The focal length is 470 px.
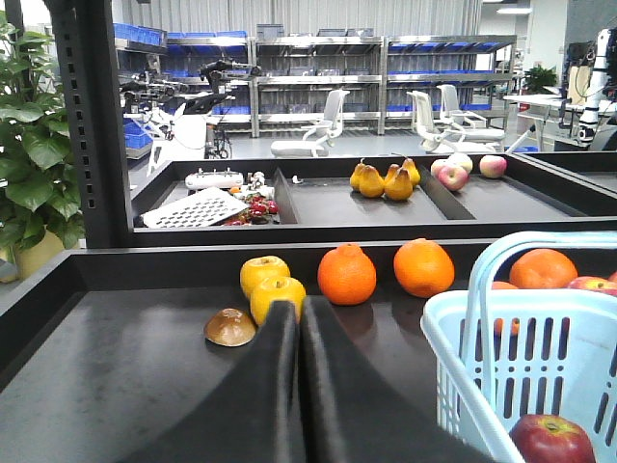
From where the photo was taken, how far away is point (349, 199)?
134.4 cm

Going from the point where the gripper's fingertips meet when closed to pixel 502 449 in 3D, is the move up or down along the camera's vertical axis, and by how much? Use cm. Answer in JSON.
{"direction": "down", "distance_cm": 10.4}

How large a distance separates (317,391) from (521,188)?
1.50 meters

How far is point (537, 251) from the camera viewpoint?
74.3 cm

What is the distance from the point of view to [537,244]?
1.055 feet

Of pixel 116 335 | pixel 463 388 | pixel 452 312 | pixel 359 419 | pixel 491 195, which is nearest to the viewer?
pixel 359 419

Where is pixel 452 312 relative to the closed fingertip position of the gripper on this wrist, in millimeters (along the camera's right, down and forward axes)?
(144, 63, 326)

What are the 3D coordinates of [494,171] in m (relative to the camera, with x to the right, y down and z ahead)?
(0.625, -0.131, 1.524)

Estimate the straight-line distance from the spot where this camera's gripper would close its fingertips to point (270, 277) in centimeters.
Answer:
58.0

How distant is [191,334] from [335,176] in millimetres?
998

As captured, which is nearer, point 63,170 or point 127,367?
point 127,367

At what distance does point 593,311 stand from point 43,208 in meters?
2.15

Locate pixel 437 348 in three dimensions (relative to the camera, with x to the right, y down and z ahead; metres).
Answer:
(0.110, 0.108, 0.379)

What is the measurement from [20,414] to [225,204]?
684 millimetres

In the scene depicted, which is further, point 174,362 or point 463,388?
point 174,362

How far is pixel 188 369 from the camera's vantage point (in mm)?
587

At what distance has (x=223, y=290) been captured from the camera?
0.80 m

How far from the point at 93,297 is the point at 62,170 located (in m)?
1.50

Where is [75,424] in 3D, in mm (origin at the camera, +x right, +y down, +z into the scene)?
(-228, 219, 496)

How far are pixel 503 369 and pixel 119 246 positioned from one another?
645 millimetres

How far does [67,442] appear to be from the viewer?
0.47 meters

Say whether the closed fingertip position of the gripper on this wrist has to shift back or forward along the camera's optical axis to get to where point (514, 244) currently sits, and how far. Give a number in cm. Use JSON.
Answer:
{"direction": "forward", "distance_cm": 20.1}

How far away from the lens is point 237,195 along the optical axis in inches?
49.56

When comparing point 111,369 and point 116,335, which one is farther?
point 116,335

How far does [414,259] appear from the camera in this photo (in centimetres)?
74.2

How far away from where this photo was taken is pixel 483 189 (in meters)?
1.42

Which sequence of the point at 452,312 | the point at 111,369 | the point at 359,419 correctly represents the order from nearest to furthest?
the point at 359,419 < the point at 452,312 < the point at 111,369
